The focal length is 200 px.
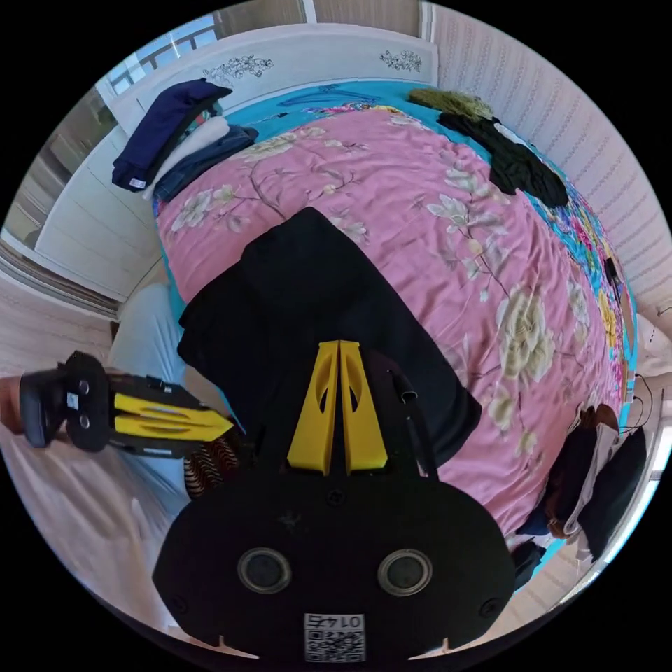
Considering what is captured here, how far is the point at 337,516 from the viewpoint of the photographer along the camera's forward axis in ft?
0.129

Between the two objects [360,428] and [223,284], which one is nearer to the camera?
[360,428]

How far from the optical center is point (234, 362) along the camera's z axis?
27.8 centimetres

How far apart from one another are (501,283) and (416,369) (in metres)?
0.262

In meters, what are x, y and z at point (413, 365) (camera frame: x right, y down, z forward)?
(0.108, 0.031, 0.253)

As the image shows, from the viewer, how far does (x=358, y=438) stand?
0.065 metres

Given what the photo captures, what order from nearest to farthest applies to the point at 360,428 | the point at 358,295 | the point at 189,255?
the point at 360,428
the point at 358,295
the point at 189,255

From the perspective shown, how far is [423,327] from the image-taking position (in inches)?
10.85

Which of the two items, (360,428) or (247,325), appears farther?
(247,325)

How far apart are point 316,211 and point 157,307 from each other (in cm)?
39.8

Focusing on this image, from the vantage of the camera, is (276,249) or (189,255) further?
(189,255)

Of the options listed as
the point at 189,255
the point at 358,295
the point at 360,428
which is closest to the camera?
the point at 360,428

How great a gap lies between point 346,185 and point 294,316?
0.965ft

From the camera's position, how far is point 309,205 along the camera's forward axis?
12.15 inches

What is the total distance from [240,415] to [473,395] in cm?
36.9

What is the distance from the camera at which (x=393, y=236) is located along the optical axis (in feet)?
0.988

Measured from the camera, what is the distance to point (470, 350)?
267mm

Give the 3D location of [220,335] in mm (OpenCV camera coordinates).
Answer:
(-179, -12, 282)

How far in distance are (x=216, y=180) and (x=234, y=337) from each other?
0.436 meters

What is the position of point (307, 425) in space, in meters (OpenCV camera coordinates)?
(-0.010, 0.031, 0.071)

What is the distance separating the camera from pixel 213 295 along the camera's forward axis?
0.947ft

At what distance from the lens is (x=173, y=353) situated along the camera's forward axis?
1.153 ft

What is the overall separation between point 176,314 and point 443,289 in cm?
54.8
